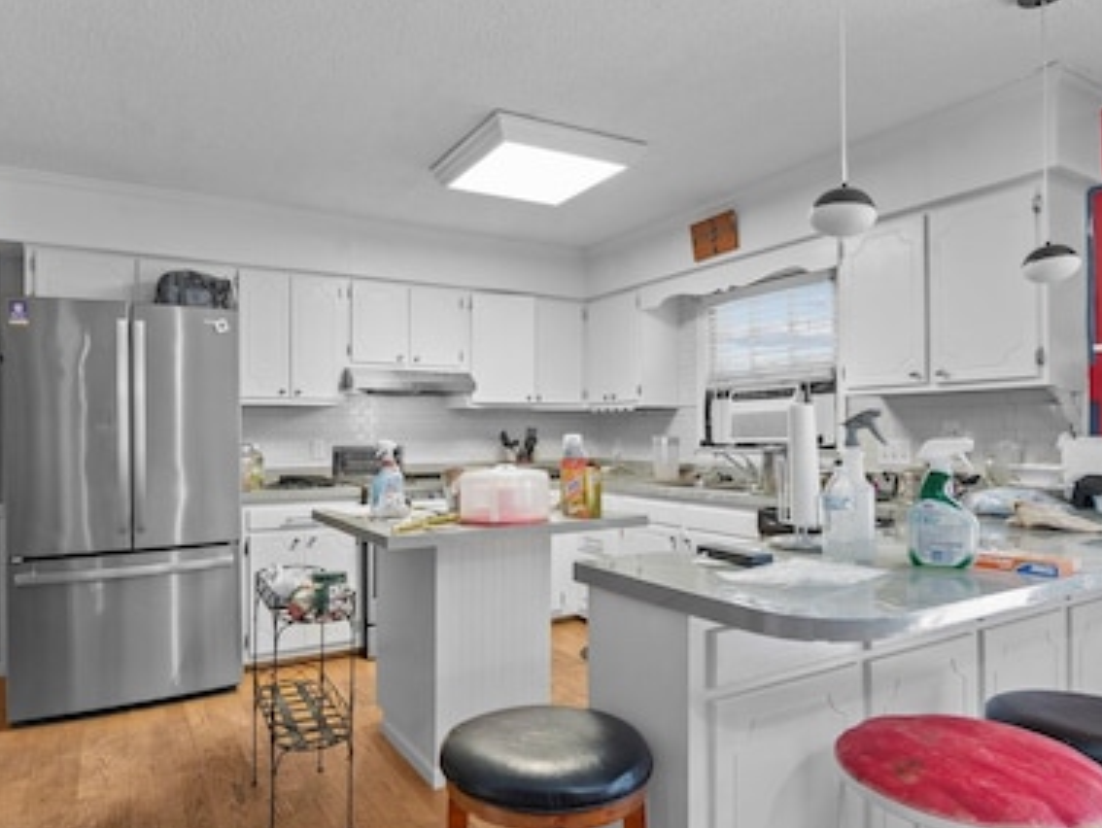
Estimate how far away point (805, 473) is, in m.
1.808
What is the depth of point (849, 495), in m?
1.651
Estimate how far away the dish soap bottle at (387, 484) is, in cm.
253.3
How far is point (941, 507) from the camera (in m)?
1.564
